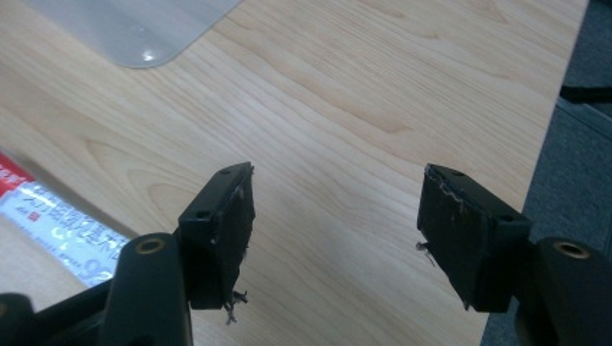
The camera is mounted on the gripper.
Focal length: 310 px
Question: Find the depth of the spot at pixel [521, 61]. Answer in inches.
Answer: 10.3 in

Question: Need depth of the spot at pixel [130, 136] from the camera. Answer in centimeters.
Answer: 18.3 cm

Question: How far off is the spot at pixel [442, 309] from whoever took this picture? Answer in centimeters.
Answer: 17.5 cm

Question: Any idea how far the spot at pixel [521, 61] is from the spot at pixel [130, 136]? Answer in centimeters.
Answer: 30.4 cm

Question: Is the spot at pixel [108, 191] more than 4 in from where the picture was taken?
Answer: yes

